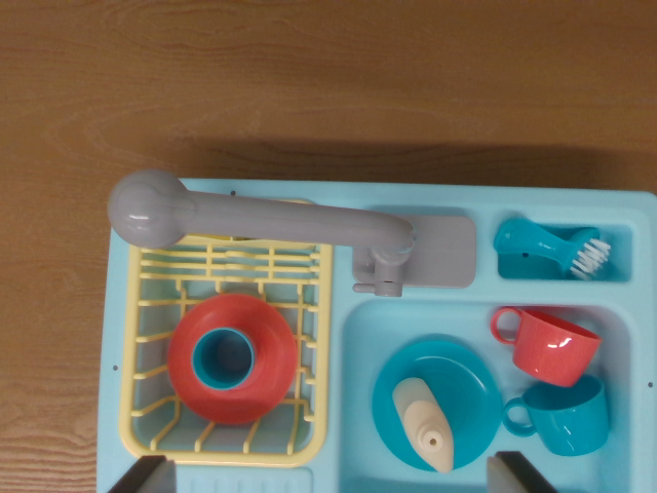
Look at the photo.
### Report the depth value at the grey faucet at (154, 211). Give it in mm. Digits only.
247

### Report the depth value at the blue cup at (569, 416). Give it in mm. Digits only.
433

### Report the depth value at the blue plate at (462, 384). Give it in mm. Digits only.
486

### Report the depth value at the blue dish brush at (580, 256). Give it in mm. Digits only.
449

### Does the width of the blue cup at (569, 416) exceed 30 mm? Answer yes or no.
Yes.

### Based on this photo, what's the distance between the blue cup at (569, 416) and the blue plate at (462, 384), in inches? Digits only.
3.2

